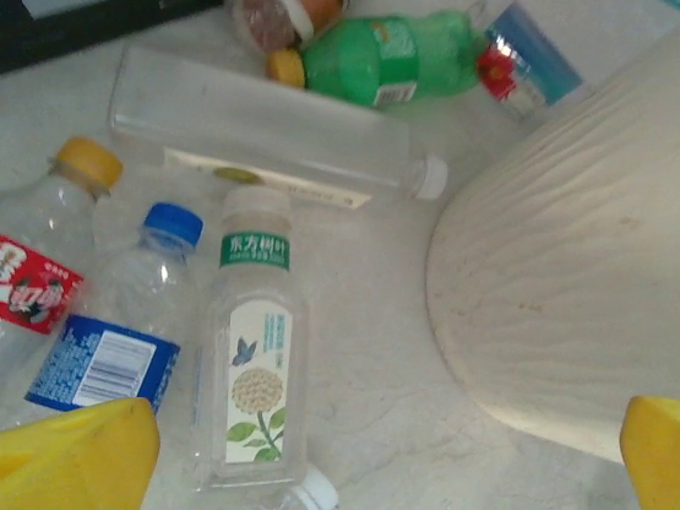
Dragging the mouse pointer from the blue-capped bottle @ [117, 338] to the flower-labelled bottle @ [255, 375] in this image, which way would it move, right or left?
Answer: right
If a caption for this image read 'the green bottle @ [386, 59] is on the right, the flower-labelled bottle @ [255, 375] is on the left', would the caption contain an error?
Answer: no
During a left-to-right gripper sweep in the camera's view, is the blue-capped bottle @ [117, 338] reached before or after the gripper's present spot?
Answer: before
